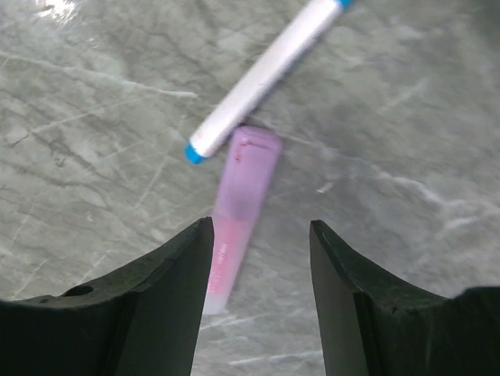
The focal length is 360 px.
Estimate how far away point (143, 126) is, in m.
0.165
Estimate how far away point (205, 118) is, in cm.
16.7
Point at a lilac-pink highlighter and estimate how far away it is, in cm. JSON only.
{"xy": [239, 204], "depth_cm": 17.5}
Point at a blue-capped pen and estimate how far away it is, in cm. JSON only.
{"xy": [279, 58], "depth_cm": 15.1}
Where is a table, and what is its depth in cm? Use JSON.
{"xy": [446, 148], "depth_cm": 19.2}
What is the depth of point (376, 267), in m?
0.093
